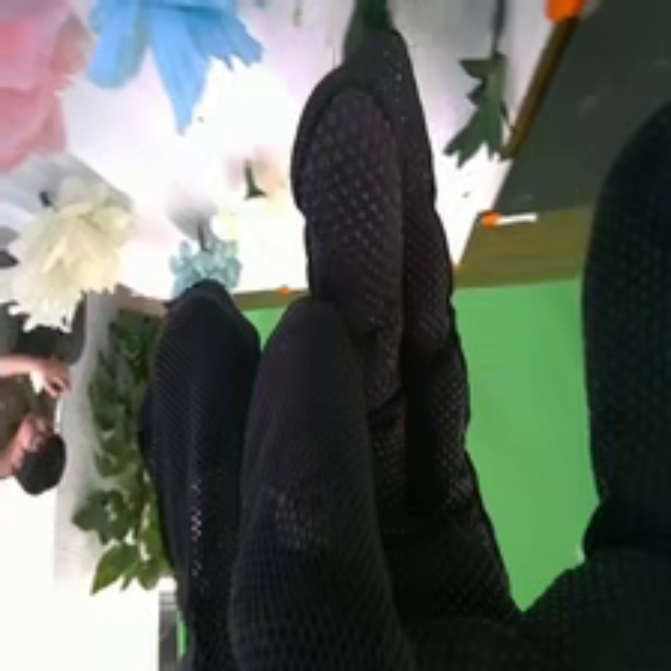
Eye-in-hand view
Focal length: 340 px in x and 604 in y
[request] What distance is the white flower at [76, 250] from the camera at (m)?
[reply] Its depth is about 0.175 meters.
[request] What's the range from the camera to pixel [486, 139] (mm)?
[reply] I'd estimate 150 millimeters.
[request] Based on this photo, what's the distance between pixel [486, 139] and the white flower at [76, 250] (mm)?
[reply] Around 206 millimeters.
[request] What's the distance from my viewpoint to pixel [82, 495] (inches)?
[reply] 96.6 inches, roughly.
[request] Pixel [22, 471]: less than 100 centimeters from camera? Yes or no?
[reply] no
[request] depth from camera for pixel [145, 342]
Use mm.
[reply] It's about 2673 millimeters away.
